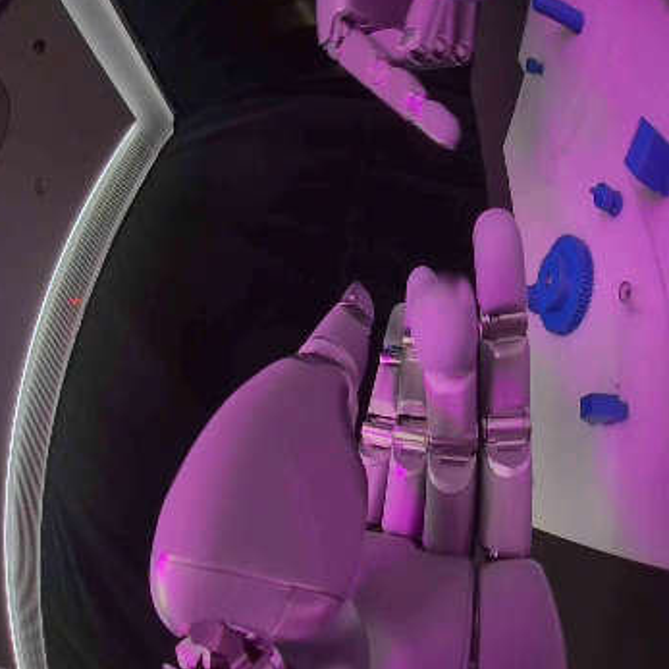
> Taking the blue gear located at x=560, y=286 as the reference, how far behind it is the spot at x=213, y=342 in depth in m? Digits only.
0.535
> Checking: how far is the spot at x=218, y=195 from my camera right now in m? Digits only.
0.853
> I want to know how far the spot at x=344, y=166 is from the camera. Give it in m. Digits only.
0.771
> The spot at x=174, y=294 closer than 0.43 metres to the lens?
no
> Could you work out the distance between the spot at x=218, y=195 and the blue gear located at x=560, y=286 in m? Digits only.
0.979
